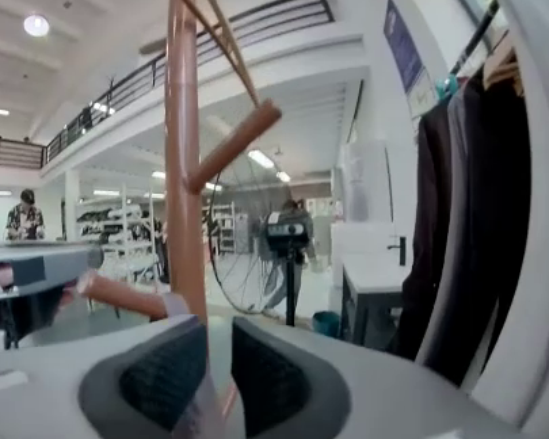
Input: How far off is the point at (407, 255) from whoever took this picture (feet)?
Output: 3.8
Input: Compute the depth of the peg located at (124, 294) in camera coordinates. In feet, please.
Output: 0.3
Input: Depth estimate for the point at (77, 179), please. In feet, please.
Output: 9.5
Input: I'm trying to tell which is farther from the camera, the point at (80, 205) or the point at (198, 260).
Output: point at (80, 205)
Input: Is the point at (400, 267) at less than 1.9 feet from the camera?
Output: no
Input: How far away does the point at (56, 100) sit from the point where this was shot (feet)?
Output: 9.0
